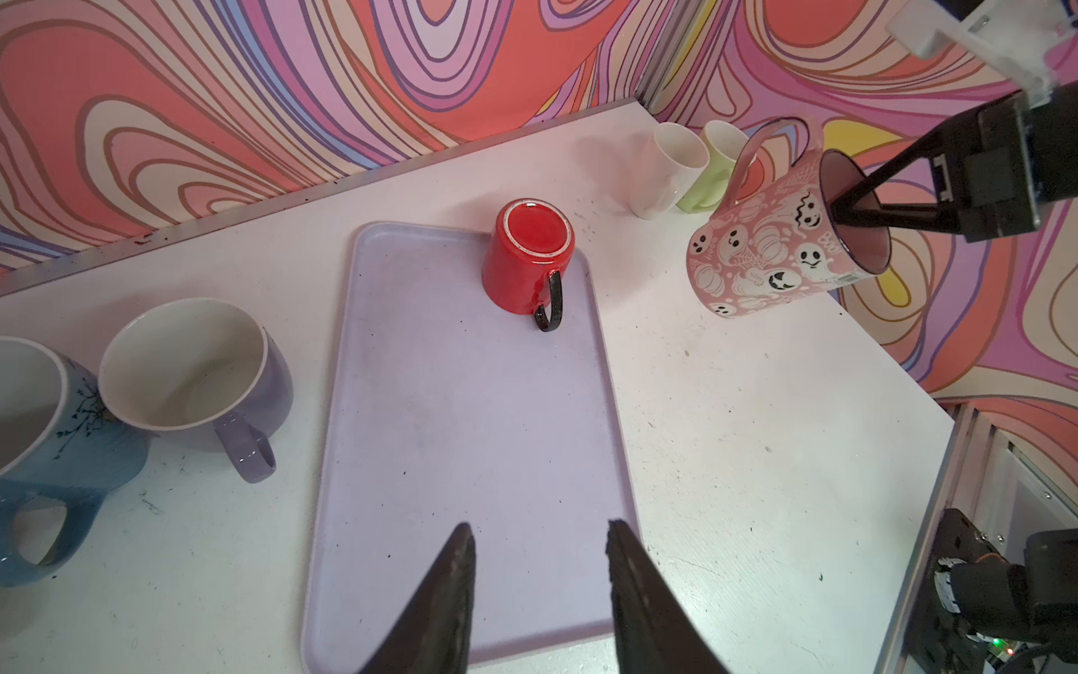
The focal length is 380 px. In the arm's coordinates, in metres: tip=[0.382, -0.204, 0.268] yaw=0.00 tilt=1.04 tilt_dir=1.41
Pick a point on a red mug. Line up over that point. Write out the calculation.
Red mug: at (528, 257)
Going straight down, the gripper lands at: (454, 570)
Offset right in the image: about 0.034 m
Offset up in the image: about 0.236 m
Image right, in the arm's axes = (cos(yaw), sin(yaw)) = (cos(0.00), sin(0.00)) = (1.000, 0.000)
Image up, in the arm's axes = (-sin(yaw), cos(yaw)) = (0.000, 1.000)
Move = offset right * image right + offset up * image up = 0.034 * (1.000, 0.000) + 0.236 * (0.000, 1.000) = (0.034, 0.236) m
Target = tip + move = (0.382, -0.204) + (0.034, 0.236) = (0.416, 0.032) m
Length of the move = sqrt(0.034^2 + 0.236^2) = 0.238 m
Lined up to begin with (within 0.02 m)? 0.238 >= 0.02, so no
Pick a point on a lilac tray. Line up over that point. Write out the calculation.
Lilac tray: at (466, 437)
Going straight down, the gripper lands at: (454, 570)
Offset right in the image: about -0.001 m
Offset up in the image: about 0.099 m
Image right, in the arm's axes = (cos(yaw), sin(yaw)) = (cos(0.00), sin(0.00)) = (1.000, 0.000)
Image up, in the arm's axes = (-sin(yaw), cos(yaw)) = (0.000, 1.000)
Move = offset right * image right + offset up * image up = -0.001 * (1.000, 0.000) + 0.099 * (0.000, 1.000) = (-0.001, 0.099) m
Target = tip + move = (0.382, -0.204) + (-0.001, 0.099) = (0.381, -0.105) m
Length of the move = sqrt((-0.001)^2 + 0.099^2) = 0.099 m
Lined up to begin with (within 0.02 m)? 0.099 >= 0.02, so no
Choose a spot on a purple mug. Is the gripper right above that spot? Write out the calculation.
Purple mug: at (192, 374)
Going straight down, the gripper lands at: (454, 570)
Offset right in the image: about -0.219 m
Offset up in the image: about 0.124 m
Image right, in the arm's axes = (cos(yaw), sin(yaw)) = (cos(0.00), sin(0.00)) = (1.000, 0.000)
Image up, in the arm's axes = (-sin(yaw), cos(yaw)) = (0.000, 1.000)
Move = offset right * image right + offset up * image up = -0.219 * (1.000, 0.000) + 0.124 * (0.000, 1.000) = (-0.219, 0.124) m
Target = tip + move = (0.382, -0.204) + (-0.219, 0.124) = (0.163, -0.080) m
Length of the move = sqrt((-0.219)^2 + 0.124^2) = 0.252 m
Lined up (within 0.02 m)? 0.252 >= 0.02, so no
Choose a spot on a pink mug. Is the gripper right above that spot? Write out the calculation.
Pink mug: at (770, 250)
Going straight down, the gripper lands at: (454, 570)
Offset right in the image: about 0.186 m
Offset up in the image: about 0.182 m
Image right, in the arm's axes = (cos(yaw), sin(yaw)) = (cos(0.00), sin(0.00)) = (1.000, 0.000)
Image up, in the arm's axes = (-sin(yaw), cos(yaw)) = (0.000, 1.000)
Move = offset right * image right + offset up * image up = 0.186 * (1.000, 0.000) + 0.182 * (0.000, 1.000) = (0.186, 0.182) m
Target = tip + move = (0.382, -0.204) + (0.186, 0.182) = (0.568, -0.022) m
Length of the move = sqrt(0.186^2 + 0.182^2) = 0.260 m
Lined up (within 0.02 m)? 0.260 >= 0.02, so no
